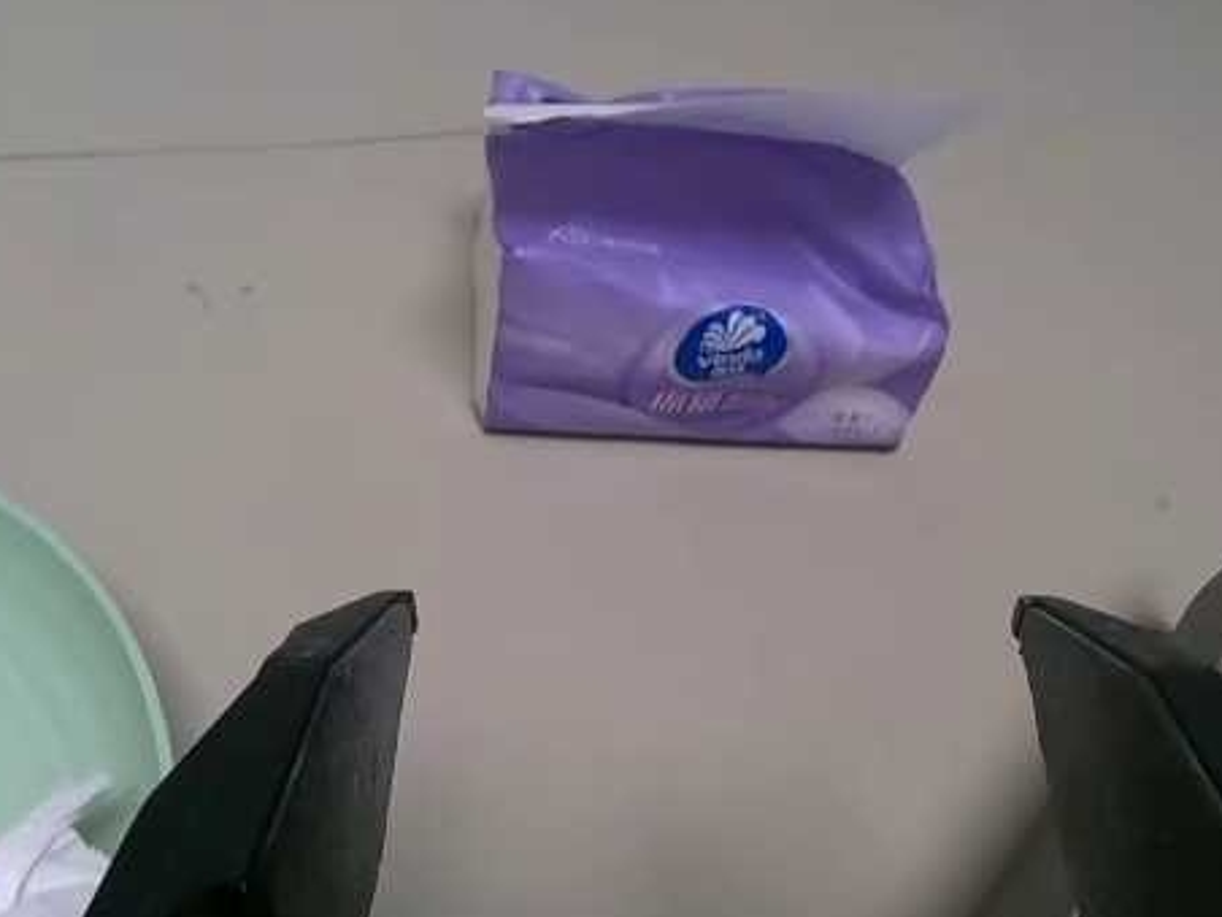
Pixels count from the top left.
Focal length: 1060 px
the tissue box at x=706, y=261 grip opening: 11.2 cm.
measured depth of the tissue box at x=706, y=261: 24.8 cm.
